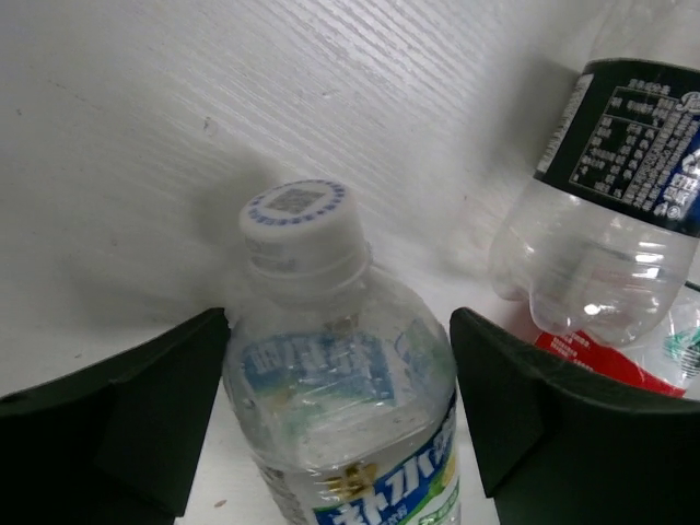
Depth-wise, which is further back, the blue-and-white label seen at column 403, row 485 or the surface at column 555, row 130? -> That would be the surface at column 555, row 130.
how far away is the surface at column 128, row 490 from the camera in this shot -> Estimated at 8.7 centimetres.
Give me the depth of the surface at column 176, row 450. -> Its depth is about 11.0 centimetres.
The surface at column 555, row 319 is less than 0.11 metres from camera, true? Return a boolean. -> False
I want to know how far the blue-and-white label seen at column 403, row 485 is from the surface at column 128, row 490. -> Straight line: 6.8 centimetres.
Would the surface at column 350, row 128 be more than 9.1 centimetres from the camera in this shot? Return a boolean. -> True
